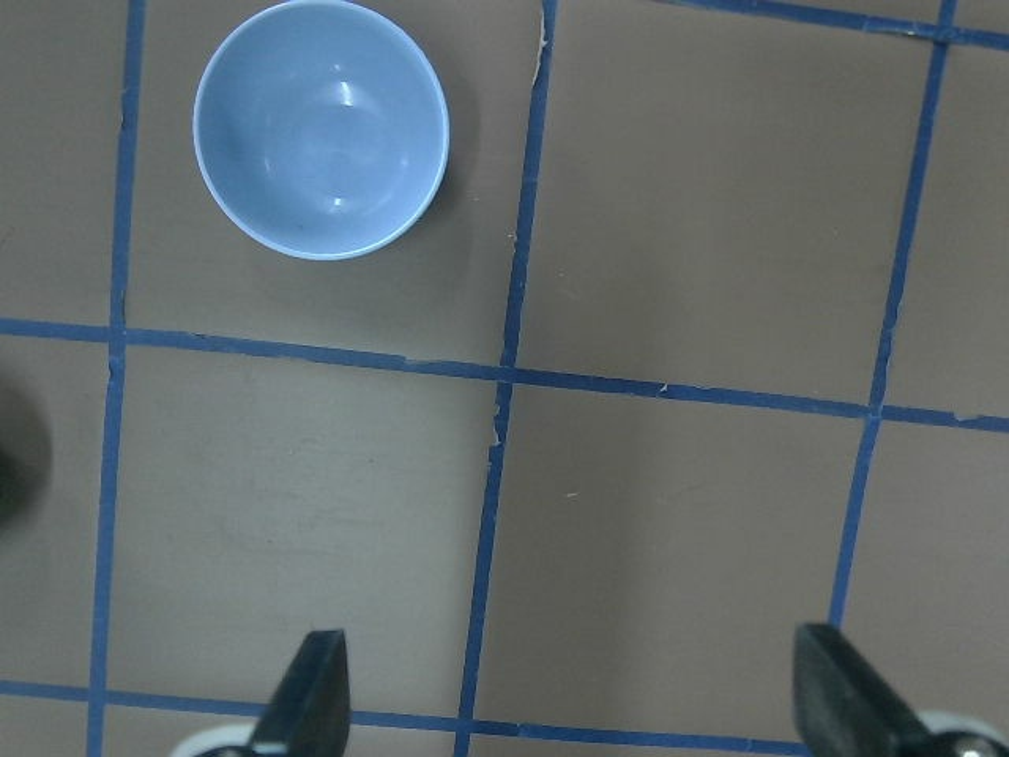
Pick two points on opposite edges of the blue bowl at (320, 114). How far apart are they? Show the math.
Physical size ≈ 13.4 cm
Edge pixels: (194, 130), (448, 130)
Size in the image = 448 - 194 = 254 px
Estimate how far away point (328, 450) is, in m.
0.47
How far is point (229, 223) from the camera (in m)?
0.45
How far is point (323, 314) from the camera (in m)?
0.46
